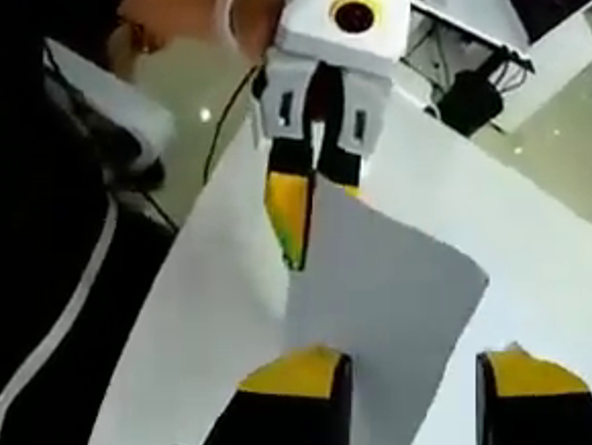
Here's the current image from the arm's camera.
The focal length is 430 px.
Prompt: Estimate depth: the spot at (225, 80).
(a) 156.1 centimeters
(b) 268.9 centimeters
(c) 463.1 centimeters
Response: (a) 156.1 centimeters

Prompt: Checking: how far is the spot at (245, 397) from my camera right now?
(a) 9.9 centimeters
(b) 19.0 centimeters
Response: (a) 9.9 centimeters

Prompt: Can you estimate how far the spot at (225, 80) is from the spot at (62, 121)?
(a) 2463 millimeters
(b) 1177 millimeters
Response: (b) 1177 millimeters

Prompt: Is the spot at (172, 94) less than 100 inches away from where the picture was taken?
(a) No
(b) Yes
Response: (b) Yes

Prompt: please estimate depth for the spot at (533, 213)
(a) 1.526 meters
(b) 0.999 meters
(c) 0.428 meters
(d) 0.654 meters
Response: (d) 0.654 meters

